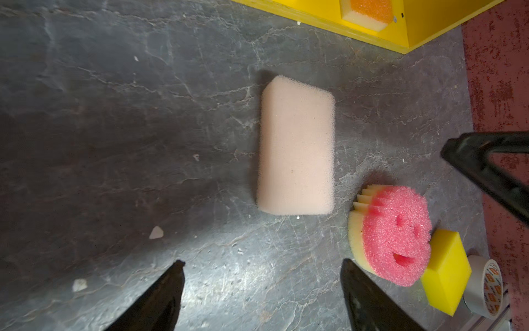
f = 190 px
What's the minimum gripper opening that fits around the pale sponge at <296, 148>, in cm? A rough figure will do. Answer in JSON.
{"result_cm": 7}
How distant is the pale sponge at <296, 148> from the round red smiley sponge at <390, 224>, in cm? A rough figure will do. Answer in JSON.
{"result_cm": 13}
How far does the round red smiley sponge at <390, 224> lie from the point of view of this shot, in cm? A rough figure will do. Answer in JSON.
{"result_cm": 19}
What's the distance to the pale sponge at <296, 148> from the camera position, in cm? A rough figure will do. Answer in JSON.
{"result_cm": 16}
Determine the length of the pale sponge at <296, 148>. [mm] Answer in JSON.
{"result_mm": 110}
